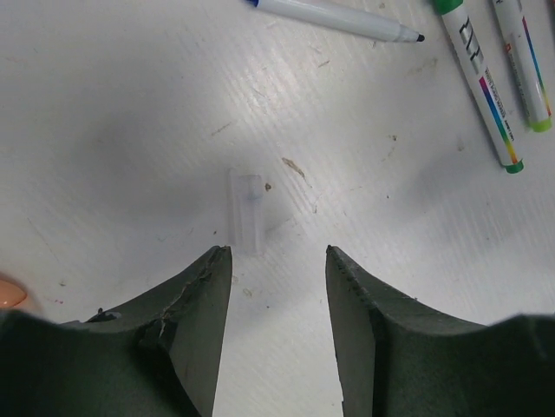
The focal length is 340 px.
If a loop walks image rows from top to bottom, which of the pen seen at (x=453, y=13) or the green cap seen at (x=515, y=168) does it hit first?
The pen.
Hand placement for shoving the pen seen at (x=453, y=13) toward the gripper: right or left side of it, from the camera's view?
Right.
